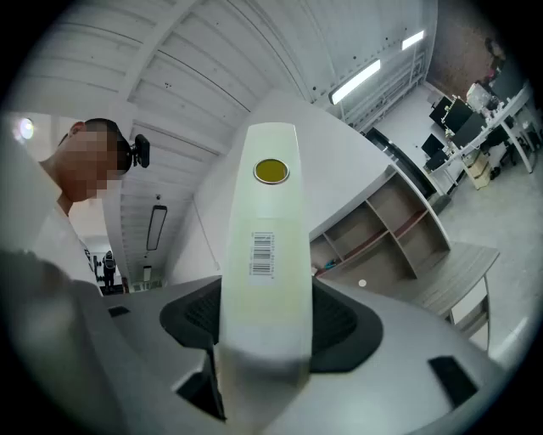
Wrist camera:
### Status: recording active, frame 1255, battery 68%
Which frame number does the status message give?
Frame 1255

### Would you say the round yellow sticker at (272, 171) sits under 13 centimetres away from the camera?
Yes

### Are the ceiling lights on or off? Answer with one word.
On

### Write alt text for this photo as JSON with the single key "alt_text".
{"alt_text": "Fisheye view of a pale object with a barcode held between black gripper jaws, in a room with shelves, desks and a person at the left"}

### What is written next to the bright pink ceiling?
The ceiling isn't pink; it's white or pale grey.

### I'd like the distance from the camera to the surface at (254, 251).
It's about 8 centimetres away.

